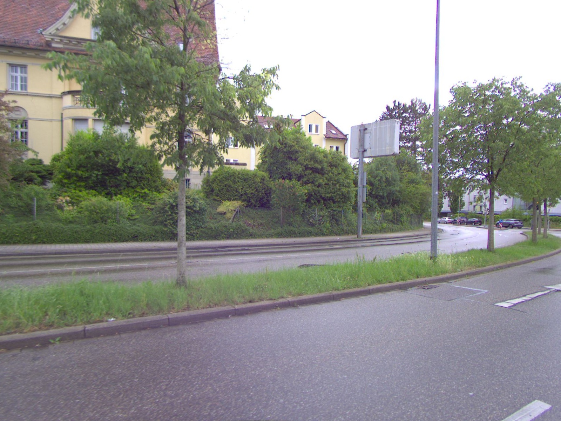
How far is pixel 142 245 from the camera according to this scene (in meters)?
13.0

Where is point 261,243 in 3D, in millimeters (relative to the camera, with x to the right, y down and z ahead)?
(-930, 1482, 16267)

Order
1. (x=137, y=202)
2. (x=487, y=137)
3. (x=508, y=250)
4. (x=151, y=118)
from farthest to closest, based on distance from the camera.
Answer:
(x=137, y=202) → (x=508, y=250) → (x=487, y=137) → (x=151, y=118)

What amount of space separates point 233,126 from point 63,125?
1969cm

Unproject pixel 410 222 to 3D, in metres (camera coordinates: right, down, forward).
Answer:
(13.25, 1.15, 36.20)

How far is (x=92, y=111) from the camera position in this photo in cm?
563

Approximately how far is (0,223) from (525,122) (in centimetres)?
1854

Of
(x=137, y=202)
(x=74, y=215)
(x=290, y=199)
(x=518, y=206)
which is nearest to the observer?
(x=74, y=215)

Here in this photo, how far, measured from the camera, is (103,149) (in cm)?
1578

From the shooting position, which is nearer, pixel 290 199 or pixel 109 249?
pixel 109 249

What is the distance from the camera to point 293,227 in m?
20.6

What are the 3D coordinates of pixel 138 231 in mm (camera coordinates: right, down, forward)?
(-6212, 868, 14742)

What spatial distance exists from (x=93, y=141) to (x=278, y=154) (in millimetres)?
11341

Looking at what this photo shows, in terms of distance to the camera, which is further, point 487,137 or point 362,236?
point 362,236

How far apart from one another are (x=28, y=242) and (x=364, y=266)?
1204 centimetres

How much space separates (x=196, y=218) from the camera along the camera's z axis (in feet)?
54.2

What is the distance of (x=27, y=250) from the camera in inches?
428

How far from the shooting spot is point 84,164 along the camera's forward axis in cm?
1622

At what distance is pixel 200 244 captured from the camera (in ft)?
47.2

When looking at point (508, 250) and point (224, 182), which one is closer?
point (508, 250)

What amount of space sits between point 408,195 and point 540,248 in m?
19.3

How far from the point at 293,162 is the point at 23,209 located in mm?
14988

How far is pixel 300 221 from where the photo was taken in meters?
22.2
